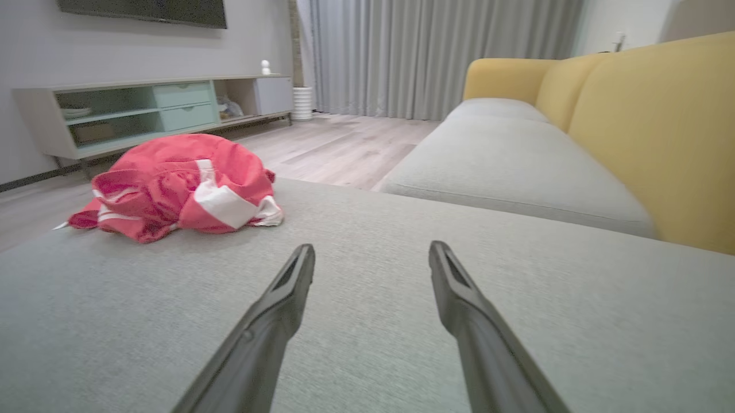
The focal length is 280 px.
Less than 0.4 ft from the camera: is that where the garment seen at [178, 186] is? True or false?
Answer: false
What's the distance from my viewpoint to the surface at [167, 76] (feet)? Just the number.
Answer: 7.1
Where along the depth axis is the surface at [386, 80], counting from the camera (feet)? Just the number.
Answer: 11.8
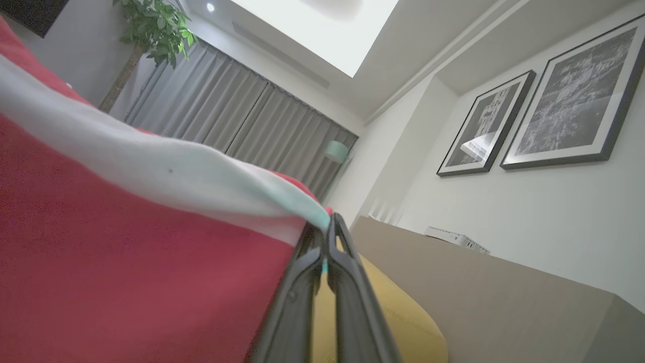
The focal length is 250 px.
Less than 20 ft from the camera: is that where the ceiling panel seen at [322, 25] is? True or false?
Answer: true
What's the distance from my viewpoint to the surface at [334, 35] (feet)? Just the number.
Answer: 8.2
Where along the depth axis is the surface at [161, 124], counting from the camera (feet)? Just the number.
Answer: 11.4
